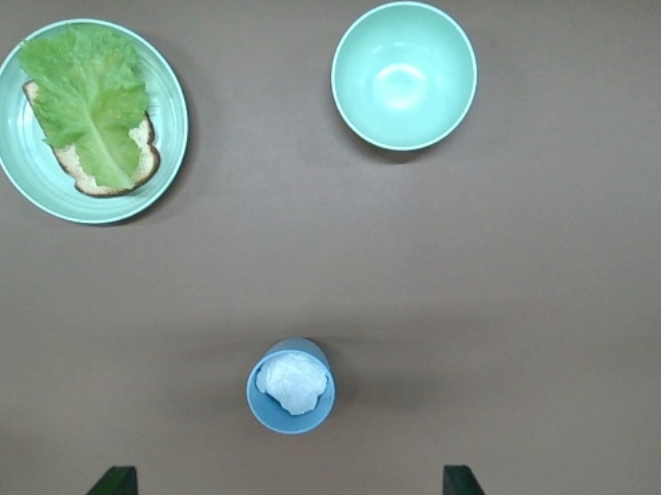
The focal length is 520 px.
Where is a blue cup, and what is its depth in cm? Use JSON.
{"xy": [271, 415], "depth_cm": 49.3}
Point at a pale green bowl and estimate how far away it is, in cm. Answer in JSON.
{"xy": [405, 68], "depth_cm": 51.7}
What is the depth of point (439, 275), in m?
0.552
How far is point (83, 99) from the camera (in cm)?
50.6
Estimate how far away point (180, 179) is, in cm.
54.2
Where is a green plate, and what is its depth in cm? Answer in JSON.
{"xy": [24, 156], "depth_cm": 53.1}
